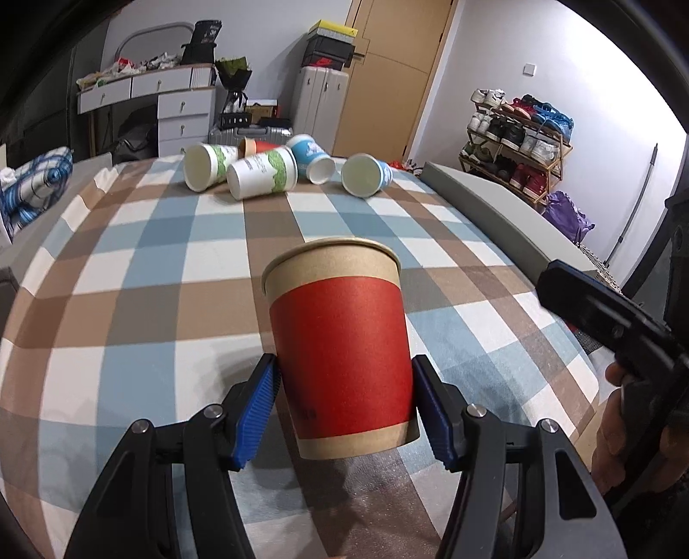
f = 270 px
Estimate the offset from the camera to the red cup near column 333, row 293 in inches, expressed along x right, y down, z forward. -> (-0.2, 0.0, 3.9)
